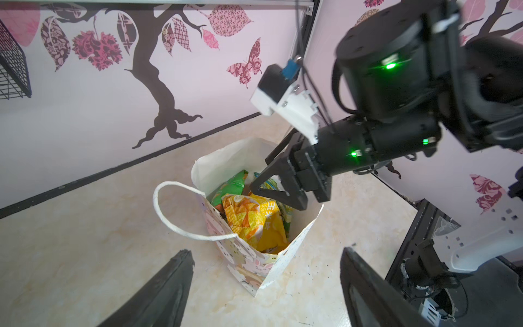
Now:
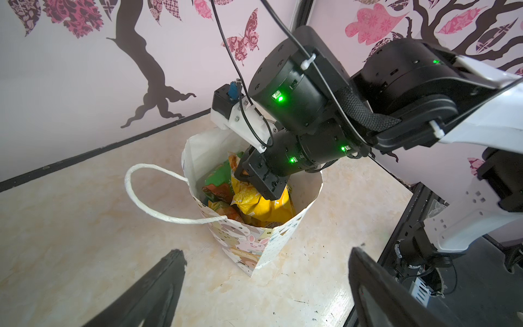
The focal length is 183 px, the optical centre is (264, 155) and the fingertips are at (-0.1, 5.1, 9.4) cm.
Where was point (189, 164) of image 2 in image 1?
[197, 183]
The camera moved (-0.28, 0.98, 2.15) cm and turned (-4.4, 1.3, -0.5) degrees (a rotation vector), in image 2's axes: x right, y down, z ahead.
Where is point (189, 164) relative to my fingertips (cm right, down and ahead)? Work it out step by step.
In image 1: (197, 183)
Lens distortion: small
Corrected for the turn = (197, 183) rotated by (4.4, -1.3, 0.5) degrees = (193, 168)
Shift in x = 193 - 189 = 4 px, too small to triangulate
Estimated depth ≈ 30.2 cm
Right of the camera = (x - centre x) * depth / focal length = (189 - 264) * 30.2 / 183 = -12.4 cm
Down from the camera = (y - centre y) * depth / focal length = (164 - 155) * 30.2 / 183 = 1.5 cm
From the fingertips = (right, down, depth) - fingertips = (-12.4, 1.5, 30.2) - (-0.1, 5.1, 9.4) = (-12.3, -3.6, 20.8) cm
Is that point where the fingertips would close? no
